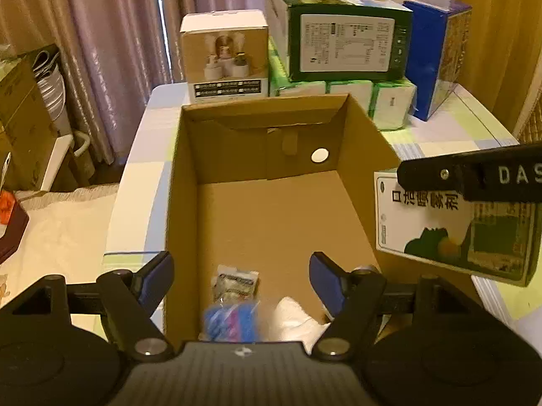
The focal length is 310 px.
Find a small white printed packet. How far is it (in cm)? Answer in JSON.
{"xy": [236, 285], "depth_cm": 30.7}
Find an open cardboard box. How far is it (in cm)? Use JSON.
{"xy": [271, 183], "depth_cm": 45.1}
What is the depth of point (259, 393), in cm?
4.7
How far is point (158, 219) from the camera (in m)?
0.413
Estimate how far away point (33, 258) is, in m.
0.691
